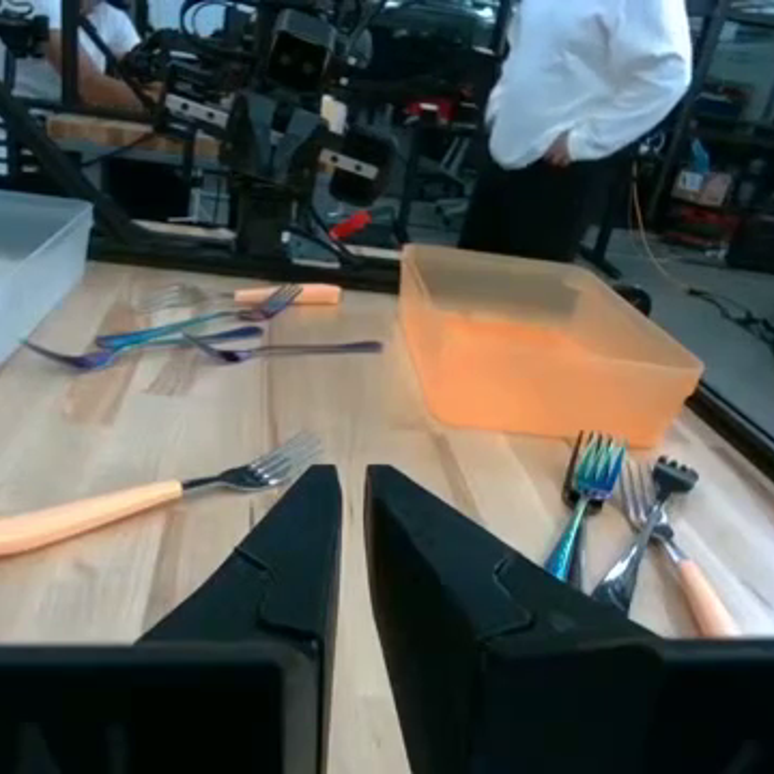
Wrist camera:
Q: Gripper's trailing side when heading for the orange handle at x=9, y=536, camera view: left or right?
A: Right
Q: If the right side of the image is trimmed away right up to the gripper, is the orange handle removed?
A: No
